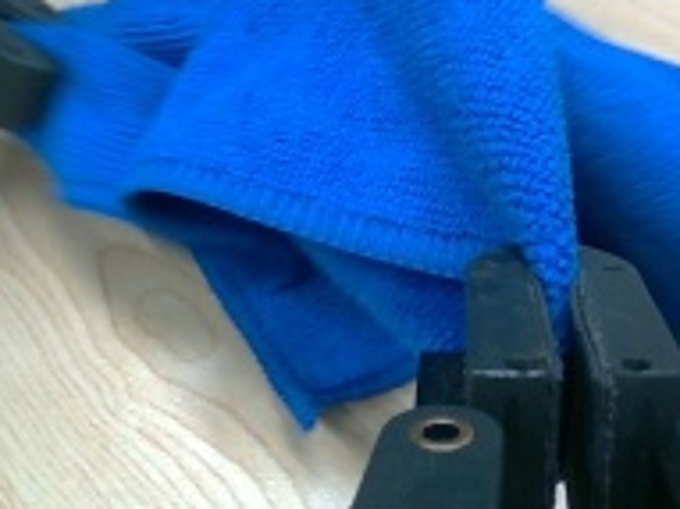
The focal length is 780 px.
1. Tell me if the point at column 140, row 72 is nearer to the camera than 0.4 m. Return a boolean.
True
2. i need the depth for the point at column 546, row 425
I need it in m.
Approximately 0.072 m.
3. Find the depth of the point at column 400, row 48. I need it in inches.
Around 5.3 in.
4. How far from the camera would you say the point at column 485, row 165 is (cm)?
Approximately 11.0 cm.
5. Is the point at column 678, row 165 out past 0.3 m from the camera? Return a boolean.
False
